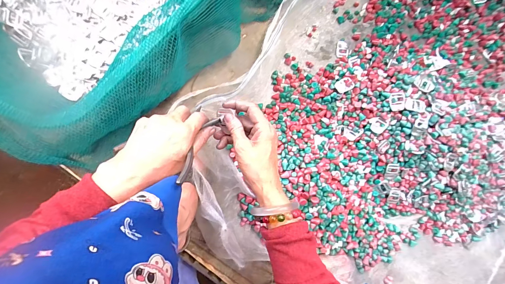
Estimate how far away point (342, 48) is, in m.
0.604
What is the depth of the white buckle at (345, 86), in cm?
57.2
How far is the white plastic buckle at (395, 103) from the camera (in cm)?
54.9
